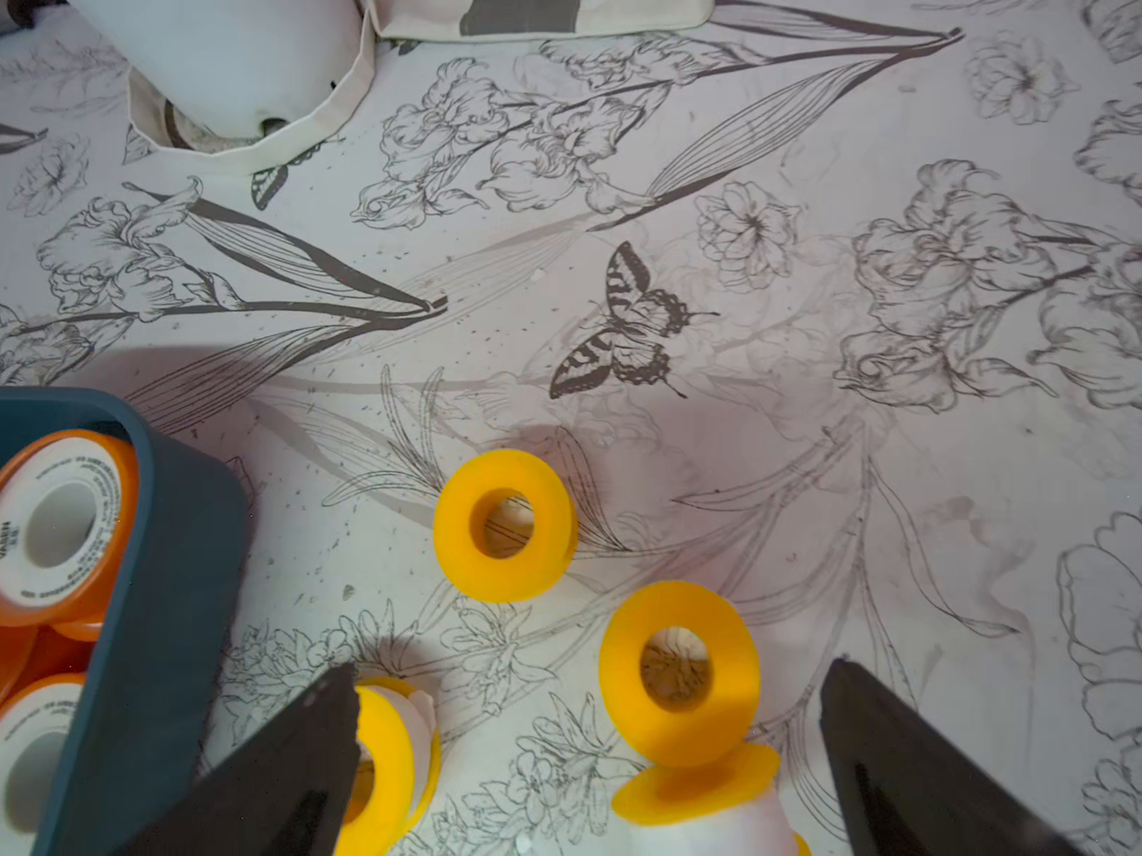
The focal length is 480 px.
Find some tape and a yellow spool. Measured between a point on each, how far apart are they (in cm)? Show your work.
Tape: at (505, 474), depth ≈ 20.4 cm
Yellow spool: at (391, 815), depth ≈ 17.1 cm
Offset in the image plane ≈ 11.6 cm
Depth offset = 20.4 - 17.1 = 3.3 cm
Distance = √(offset in the image plane² + depth offset²) = √(11.6² + 3.3²) = 12.1 cm
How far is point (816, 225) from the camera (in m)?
0.255
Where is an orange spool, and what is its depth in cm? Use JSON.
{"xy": [48, 530], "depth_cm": 19.6}
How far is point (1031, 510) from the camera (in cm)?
20.2
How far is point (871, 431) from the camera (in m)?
0.219
